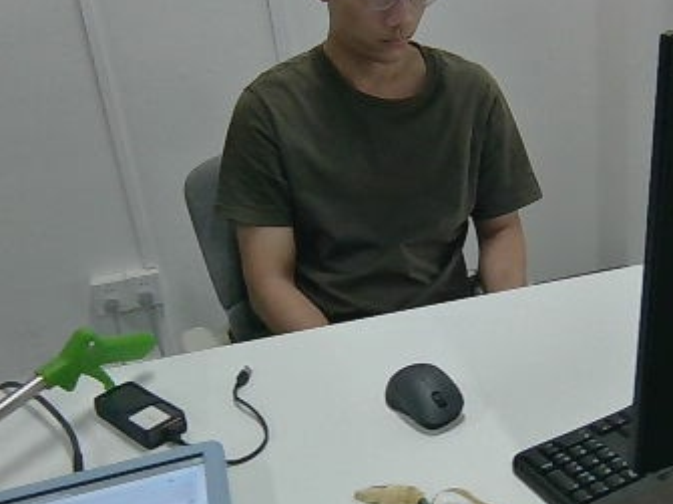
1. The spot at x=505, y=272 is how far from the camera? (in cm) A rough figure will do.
152 cm.
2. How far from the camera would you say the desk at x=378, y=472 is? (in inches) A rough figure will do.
36 in.
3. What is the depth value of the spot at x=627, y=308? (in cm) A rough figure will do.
114 cm.
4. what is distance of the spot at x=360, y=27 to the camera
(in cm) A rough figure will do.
137 cm.
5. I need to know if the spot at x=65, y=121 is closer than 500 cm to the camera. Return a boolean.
True
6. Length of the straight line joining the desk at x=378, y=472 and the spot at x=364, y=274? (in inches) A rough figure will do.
22 in.
